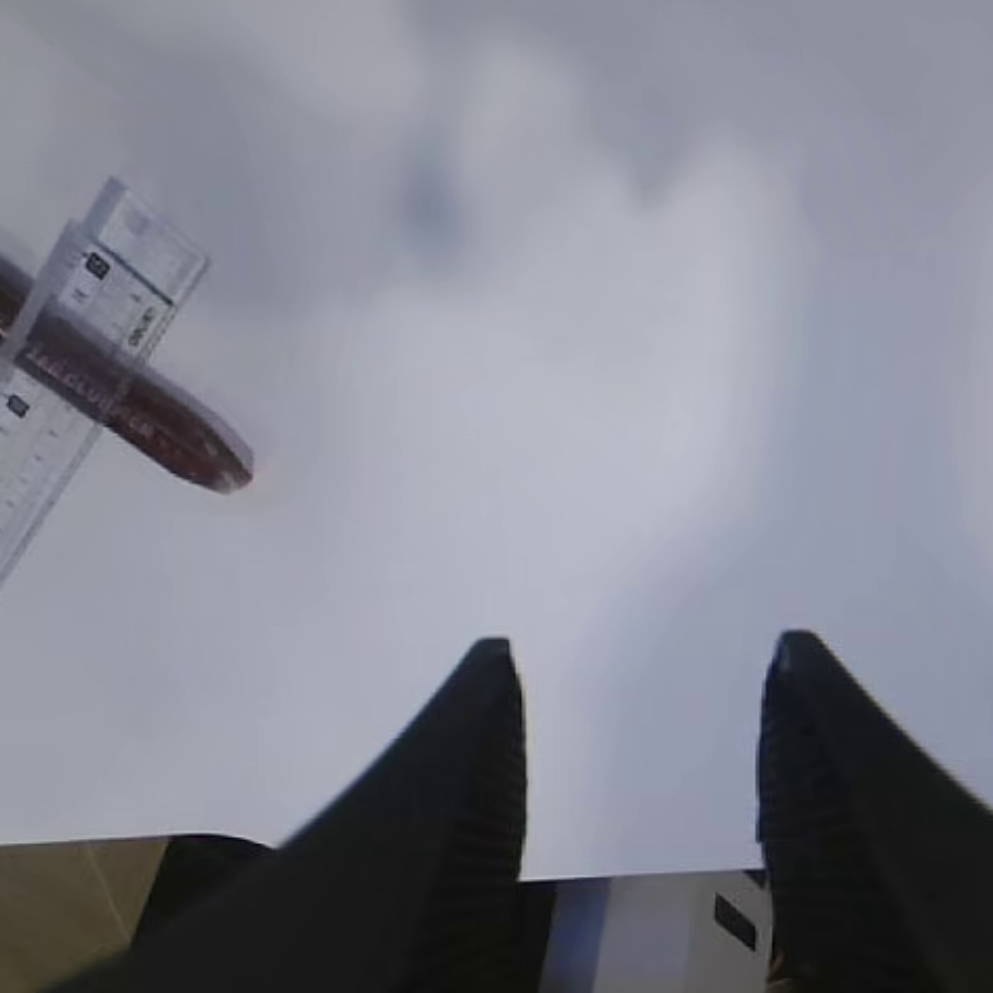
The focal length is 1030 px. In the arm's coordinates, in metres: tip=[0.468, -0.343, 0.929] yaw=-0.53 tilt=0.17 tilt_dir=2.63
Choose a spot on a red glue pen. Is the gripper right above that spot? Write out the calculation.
Red glue pen: at (169, 430)
Going straight down, the gripper lands at: (722, 324)
Offset right in the image ≈ -0.136 m
Offset up in the image ≈ -0.030 m
Image right, in the arm's axes = (cos(yaw), sin(yaw)) = (cos(-0.53), sin(-0.53)) = (0.863, -0.506)
Image up, in the arm's axes = (-sin(yaw), cos(yaw)) = (0.506, 0.863)
Move = offset right × image right + offset up × image up = -0.136 × (0.863, -0.506) + (-0.030) × (0.506, 0.863) = (-0.133, 0.043) m
New position = tip + move = (0.468, -0.343) + (-0.133, 0.043) = (0.335, -0.300) m
Length of the move = √((-0.133)² + 0.043²) = 0.140 m
Lined up (within 0.02 m)? 0.140 ≥ 0.02, so no
